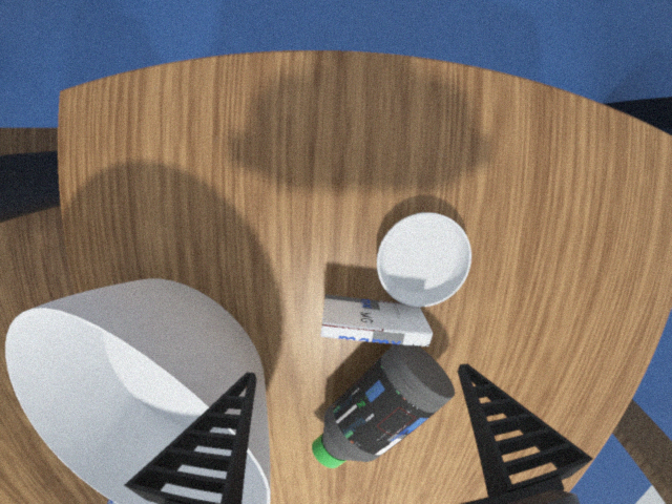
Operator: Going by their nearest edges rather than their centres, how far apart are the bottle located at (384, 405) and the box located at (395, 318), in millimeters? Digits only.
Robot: 11
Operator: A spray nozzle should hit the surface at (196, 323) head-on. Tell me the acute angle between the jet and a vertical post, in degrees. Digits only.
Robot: 77
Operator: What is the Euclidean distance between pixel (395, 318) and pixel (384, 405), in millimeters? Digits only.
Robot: 56
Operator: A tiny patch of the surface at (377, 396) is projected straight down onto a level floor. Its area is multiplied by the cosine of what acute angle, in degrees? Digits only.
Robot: 53
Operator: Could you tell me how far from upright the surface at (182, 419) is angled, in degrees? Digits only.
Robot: 89
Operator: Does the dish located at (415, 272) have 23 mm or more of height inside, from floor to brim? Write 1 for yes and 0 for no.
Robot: 0
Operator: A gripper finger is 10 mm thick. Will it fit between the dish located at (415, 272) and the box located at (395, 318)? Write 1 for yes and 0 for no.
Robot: 0
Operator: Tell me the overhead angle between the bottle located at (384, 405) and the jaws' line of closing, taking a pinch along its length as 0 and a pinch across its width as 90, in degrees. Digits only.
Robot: 51
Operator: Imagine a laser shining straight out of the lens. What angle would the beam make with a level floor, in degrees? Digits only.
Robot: 74
